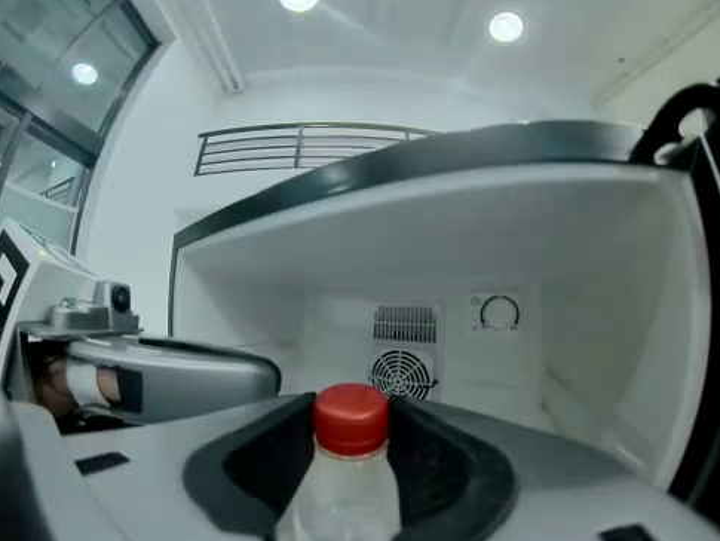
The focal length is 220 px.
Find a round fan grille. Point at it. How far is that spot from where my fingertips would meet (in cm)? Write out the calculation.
Where the fingertips would meet: at (340, 390), depth ≈ 10.7 cm
Round fan grille: at (400, 372), depth ≈ 28.8 cm
Ahead = object depth - fingertip depth = 28.8 - 10.7 = 18.1 cm
Right of the fingertips ≈ 6.9 cm
Down from the fingertips ≈ 6.4 cm
Total distance = sqrt(ahead^2 + right^2 + down^2) = sqrt(18.1^2 + 6.9^2 + 6.4^2) = 20.4 cm
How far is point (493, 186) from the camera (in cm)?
7.6
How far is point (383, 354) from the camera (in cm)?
30.4
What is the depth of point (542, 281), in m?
0.204
